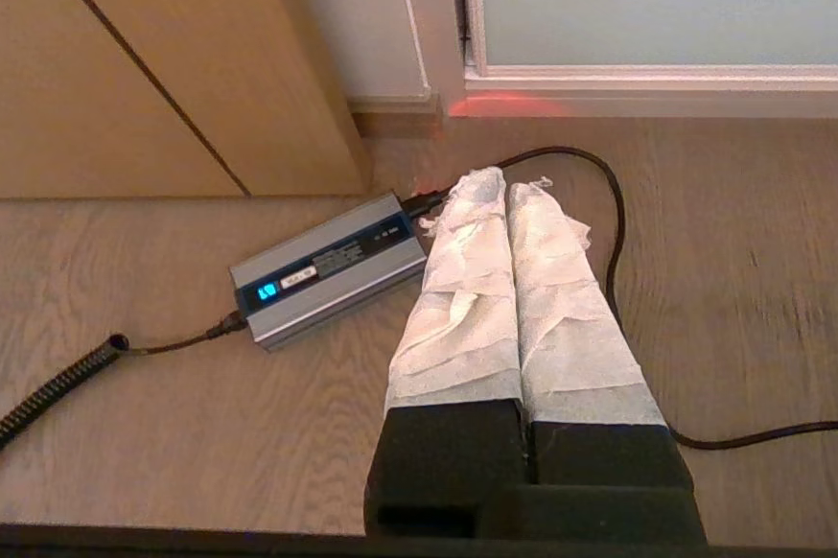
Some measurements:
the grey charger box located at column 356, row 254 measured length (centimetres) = 22.4
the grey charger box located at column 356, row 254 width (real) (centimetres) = 11.2
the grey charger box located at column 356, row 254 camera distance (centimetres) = 75.6
